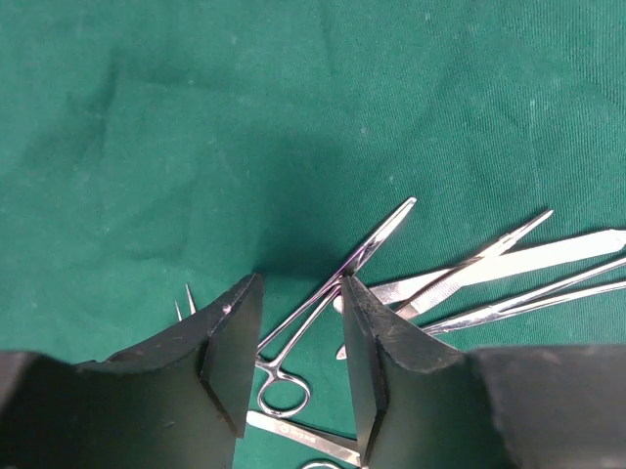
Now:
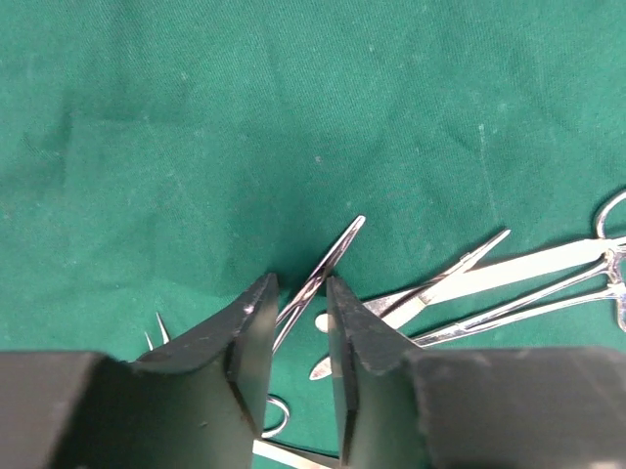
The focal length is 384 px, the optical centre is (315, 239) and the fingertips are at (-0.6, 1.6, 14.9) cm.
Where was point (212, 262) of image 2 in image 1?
[247, 234]
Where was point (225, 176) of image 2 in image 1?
[268, 144]
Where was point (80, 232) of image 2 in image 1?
[115, 198]
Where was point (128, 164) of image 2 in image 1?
[169, 130]
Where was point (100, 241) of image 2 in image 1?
[134, 209]
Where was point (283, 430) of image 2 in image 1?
[302, 410]
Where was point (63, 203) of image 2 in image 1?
[100, 168]
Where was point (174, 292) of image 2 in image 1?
[206, 264]
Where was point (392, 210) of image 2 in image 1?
[435, 186]
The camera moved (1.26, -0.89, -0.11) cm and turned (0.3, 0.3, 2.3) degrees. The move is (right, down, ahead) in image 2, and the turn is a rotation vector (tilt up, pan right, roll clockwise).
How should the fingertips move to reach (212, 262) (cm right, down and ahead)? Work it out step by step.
Match in image 1: (247, 234)
Lens distortion: small
Without the rotation = (247, 234) rotated by (-0.3, -0.3, -2.3) degrees = (245, 239)
Shift in x = 245 - 212 = 33 px
Pixels from centre = 245 - 315 = -70 px
Depth = (focal length × move right - pixels from centre × move ahead) / shift = (384 × 1.26 - (-70) × (-0.11)) / 33 = (483.84 - 7.7) / 33 = 476.14 / 33 = 14.4 cm
Right of the camera = (x - centre x) × depth / focal length = (212 - 315) × 14.4 / 384 = -3.9 cm
Down from the camera = (y - centre y) × depth / focal length = (262 - 239) × 14.4 / 384 = 0.9 cm
From the fingertips = (right, down, depth) - fingertips = (-3.9, 0.9, 14.4) - (-0.6, 1.6, 14.9) = (-3.3, -0.7, -0.5) cm
If I closed now, would that point be between the fingertips? maybe
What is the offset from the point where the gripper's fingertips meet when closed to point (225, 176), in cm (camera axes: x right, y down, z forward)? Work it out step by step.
Match in image 1: (268, 144)
Lens distortion: small
Without the rotation = (268, 144) rotated by (-0.3, -0.3, -2.3) degrees = (262, 148)
Shift in x = 262 - 225 = 37 px
Pixels from centre = 262 - 315 = -53 px
Depth = (focal length × move right - pixels from centre × move ahead) / shift = (384 × 1.26 - (-53) × (-0.11)) / 37 = (483.84 - 5.83) / 37 = 478.01 / 37 = 12.9 cm
Right of the camera = (x - centre x) × depth / focal length = (225 - 315) × 12.9 / 384 = -3.0 cm
Down from the camera = (y - centre y) × depth / focal length = (176 - 239) × 12.9 / 384 = -2.1 cm
From the fingertips = (right, down, depth) - fingertips = (-3.0, -2.1, 12.9) - (-0.6, 1.6, 14.9) = (-2.4, -3.7, -2.0) cm
If I closed now, would that point be between the fingertips? no
